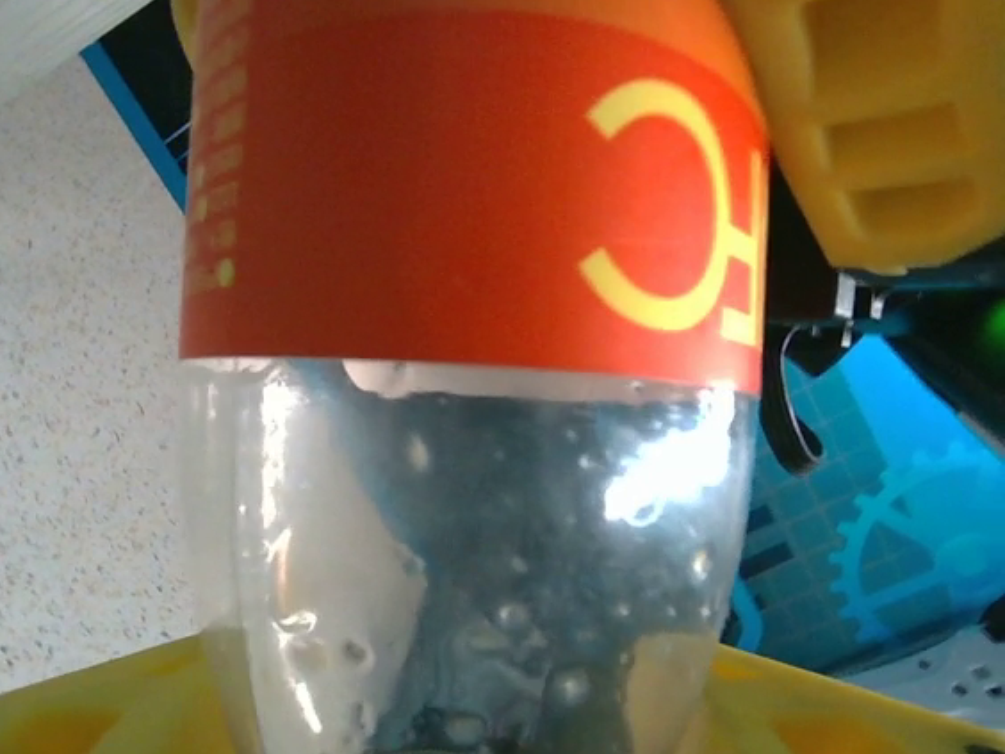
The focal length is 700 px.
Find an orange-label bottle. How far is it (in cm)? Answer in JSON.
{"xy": [476, 175], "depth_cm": 5.9}
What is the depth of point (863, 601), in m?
0.64
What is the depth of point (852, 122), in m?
0.06
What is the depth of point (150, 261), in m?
0.48
